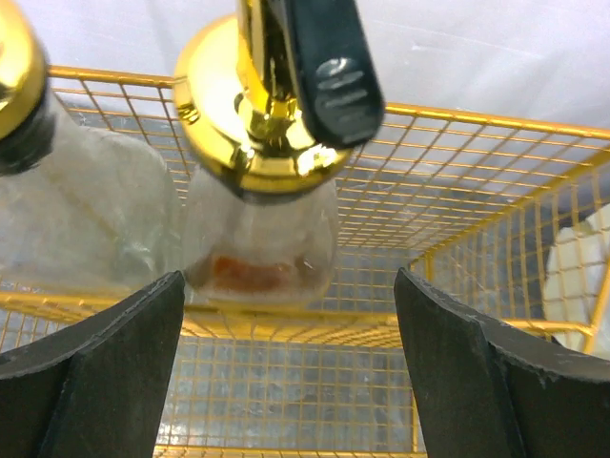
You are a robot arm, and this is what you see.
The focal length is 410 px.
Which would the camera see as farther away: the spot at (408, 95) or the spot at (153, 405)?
The spot at (408, 95).

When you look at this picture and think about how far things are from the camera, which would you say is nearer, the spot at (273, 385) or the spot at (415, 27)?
The spot at (415, 27).

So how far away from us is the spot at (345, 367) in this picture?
34.5 centimeters.

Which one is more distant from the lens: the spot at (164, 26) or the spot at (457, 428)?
The spot at (164, 26).

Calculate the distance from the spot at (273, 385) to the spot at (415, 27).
28.0 centimeters.

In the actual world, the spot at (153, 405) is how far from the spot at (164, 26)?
26.0 centimeters.

